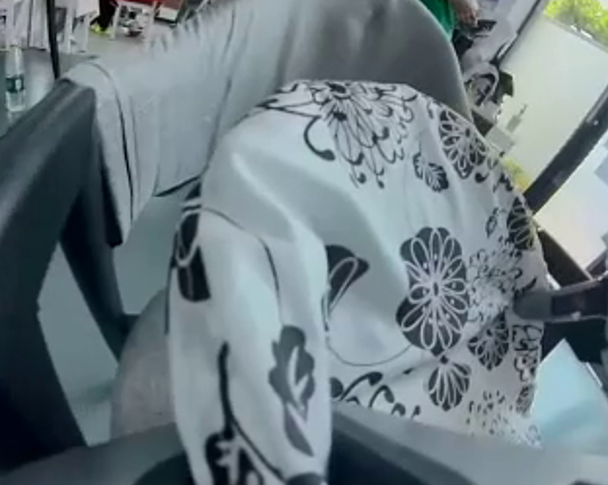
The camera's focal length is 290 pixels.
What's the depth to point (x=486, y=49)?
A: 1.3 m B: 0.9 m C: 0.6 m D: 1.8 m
D
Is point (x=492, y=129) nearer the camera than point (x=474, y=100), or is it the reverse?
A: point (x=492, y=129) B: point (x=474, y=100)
A
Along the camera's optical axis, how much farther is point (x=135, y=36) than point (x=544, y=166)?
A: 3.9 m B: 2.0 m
B
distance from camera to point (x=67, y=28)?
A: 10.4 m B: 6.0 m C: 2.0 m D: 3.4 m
C
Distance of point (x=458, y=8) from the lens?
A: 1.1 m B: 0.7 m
A
